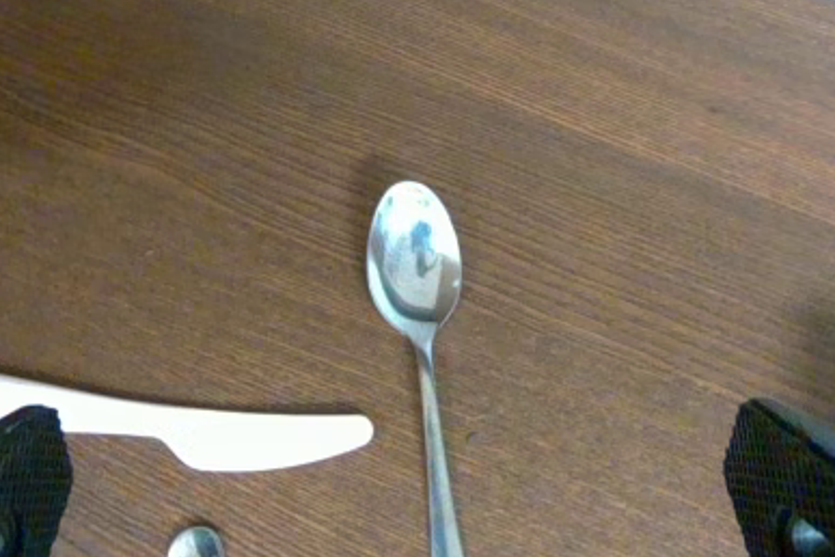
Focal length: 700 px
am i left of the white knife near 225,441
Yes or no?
No.
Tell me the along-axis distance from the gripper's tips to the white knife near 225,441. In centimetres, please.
13.4 cm.
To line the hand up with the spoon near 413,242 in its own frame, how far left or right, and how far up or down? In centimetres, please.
0.4 cm right / 7.6 cm down.
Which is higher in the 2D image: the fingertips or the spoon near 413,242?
The spoon near 413,242.
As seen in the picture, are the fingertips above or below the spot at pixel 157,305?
Below.
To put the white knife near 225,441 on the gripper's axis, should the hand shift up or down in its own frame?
Down.
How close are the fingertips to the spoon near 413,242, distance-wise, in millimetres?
201 mm.
